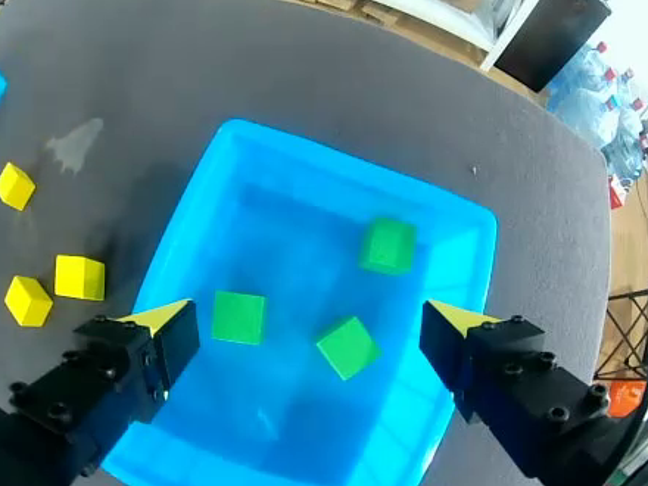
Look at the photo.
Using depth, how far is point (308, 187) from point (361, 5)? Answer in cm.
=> 147.8cm
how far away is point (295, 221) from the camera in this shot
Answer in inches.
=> 8.5in
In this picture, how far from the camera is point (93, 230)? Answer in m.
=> 0.206m
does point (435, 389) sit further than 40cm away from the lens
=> No
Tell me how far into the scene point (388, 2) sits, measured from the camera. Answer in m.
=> 1.051m
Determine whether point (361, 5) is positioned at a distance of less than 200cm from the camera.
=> Yes
